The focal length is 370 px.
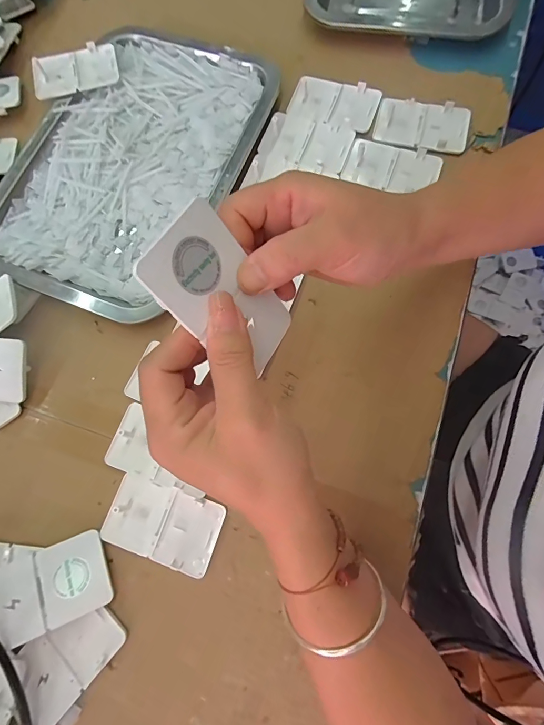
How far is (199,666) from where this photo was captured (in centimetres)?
26.1

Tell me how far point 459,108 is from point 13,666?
58.7 centimetres

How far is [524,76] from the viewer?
1.760 ft

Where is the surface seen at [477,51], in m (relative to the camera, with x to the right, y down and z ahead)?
(0.208, -0.315, 0.380)

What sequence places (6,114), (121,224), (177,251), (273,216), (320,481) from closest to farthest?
(177,251) < (273,216) < (320,481) < (121,224) < (6,114)

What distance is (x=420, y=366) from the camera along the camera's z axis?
0.303 meters

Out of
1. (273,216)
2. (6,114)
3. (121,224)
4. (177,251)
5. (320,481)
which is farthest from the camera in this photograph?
(6,114)

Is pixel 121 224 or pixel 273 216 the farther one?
pixel 121 224

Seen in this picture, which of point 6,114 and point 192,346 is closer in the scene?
point 192,346

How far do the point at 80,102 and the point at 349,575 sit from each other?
1.590 feet

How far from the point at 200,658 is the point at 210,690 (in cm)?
2.0

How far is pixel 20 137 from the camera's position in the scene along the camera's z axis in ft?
1.326

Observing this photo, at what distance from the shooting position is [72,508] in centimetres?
29.5

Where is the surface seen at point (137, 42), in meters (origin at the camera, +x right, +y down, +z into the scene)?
(-0.145, -0.345, 0.405)

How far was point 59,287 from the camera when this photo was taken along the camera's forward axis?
328 millimetres

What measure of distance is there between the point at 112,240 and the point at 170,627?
32.6 cm

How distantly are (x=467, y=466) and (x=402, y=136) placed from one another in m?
0.317

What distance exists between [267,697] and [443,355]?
278 millimetres

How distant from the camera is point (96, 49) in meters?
0.398

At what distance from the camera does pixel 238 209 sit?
19.2 cm

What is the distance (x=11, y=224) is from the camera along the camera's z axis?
0.359 meters

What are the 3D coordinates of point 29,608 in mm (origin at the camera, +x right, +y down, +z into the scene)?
(-168, 171, 260)
